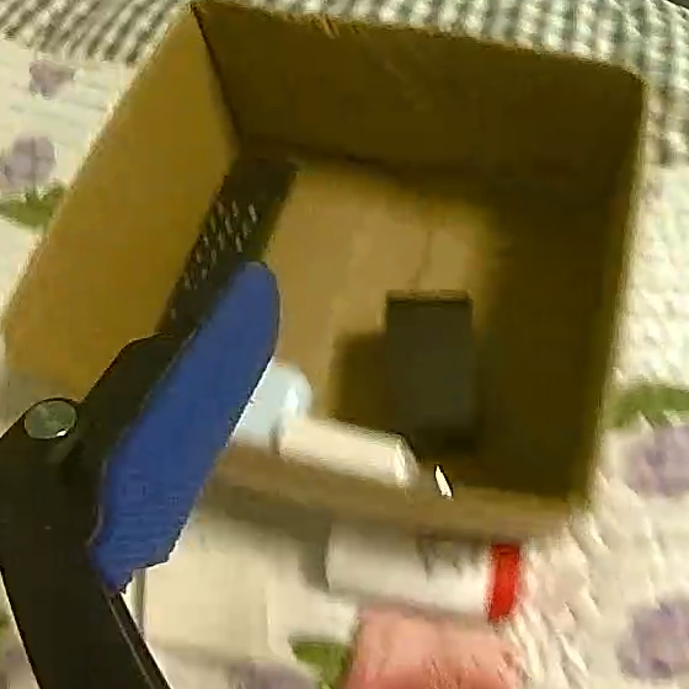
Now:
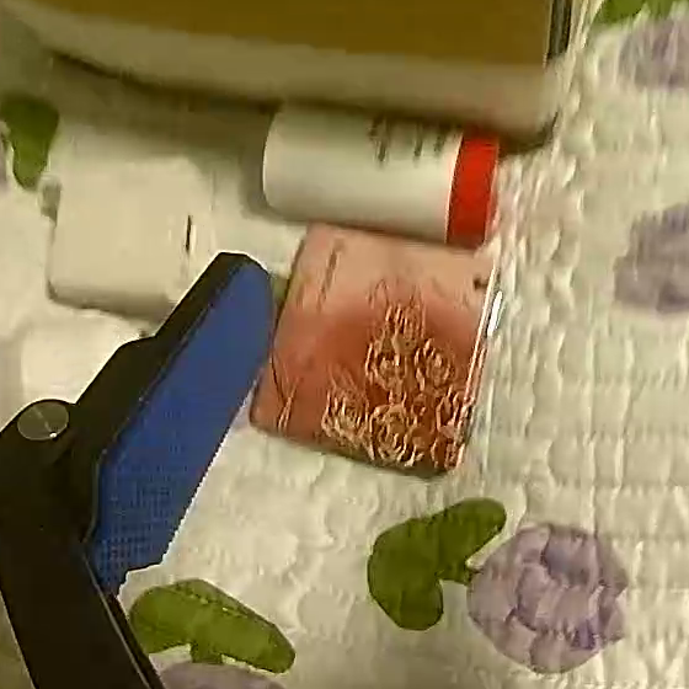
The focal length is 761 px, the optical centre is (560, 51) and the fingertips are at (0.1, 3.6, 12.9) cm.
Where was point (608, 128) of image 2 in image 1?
[612, 528]
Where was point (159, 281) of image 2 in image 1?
[244, 650]
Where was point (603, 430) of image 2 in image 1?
out of view
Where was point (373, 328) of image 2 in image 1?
out of view
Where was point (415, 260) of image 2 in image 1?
[457, 640]
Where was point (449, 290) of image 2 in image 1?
[485, 664]
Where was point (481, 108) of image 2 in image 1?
[510, 535]
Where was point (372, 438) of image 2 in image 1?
out of view
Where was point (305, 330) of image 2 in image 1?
out of view
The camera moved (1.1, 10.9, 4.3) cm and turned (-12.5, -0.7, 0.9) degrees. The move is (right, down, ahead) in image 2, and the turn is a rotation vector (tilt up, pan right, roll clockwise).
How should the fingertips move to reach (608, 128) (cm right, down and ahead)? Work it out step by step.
Match in image 1: (612, 528)
Lens distortion: too large to triangulate
Depth by eye ≈ 26.4 cm
Right of the camera = (x - centre x) * depth / focal length = (608 - 560) * 26.4 / 761 = 1.7 cm
Down from the camera = (y - centre y) * depth / focal length = (128 - 51) * 26.4 / 761 = 2.7 cm
Offset = (right, down, depth) - fingertips = (1.7, 2.7, 26.4) - (0.1, 3.6, 12.9) = (1.6, -0.9, 13.5) cm
Between the fingers? no
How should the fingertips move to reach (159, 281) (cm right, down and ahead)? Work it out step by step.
Match in image 1: (244, 650)
Lens distortion: too large to triangulate
Depth by eye ≈ 20.6 cm
Right of the camera ≈ -12.5 cm
Down from the camera ≈ 7.2 cm
Offset = (right, down, depth) - fingertips = (-12.5, 7.2, 20.6) - (0.1, 3.6, 12.9) = (-12.6, 3.6, 7.7) cm
Between the fingers? no
